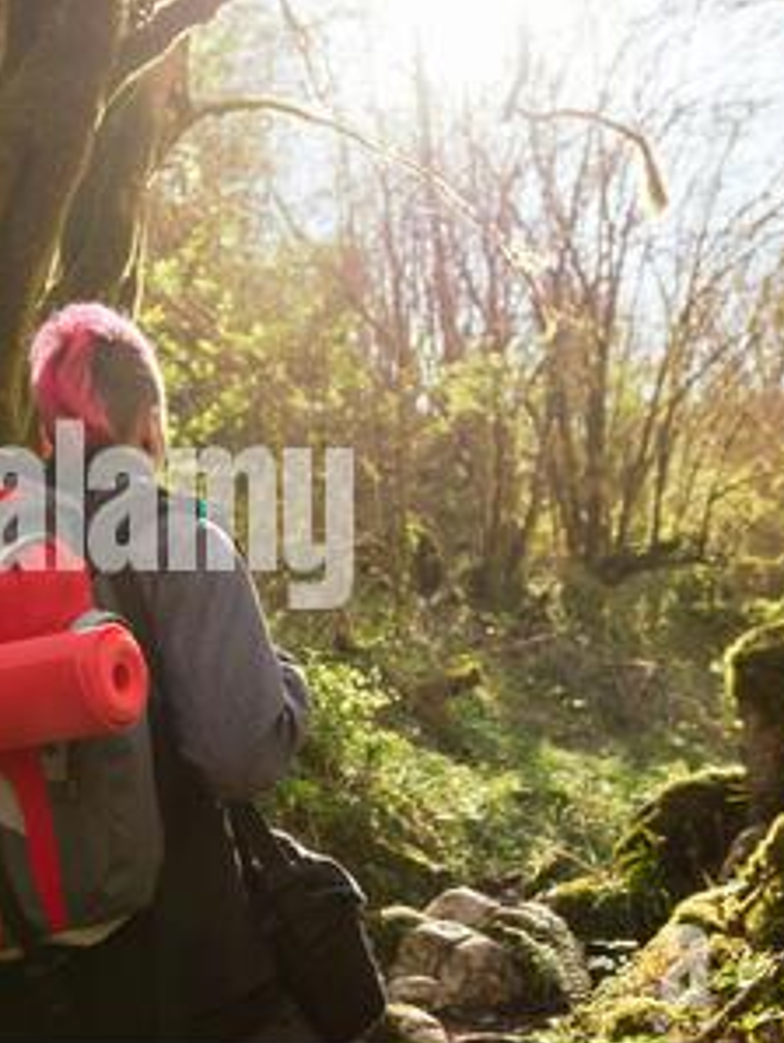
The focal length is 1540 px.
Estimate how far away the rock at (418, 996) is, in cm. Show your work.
Endpoints: (386, 984), (443, 997)
Real size ≈ 27.5 cm
Apparent size = √((443 - 386)² + (997 - 984)²) = 58 px
Depth = focal length · real size / apparent size = 1540 · 27.5 / 58 = 730.2 cm
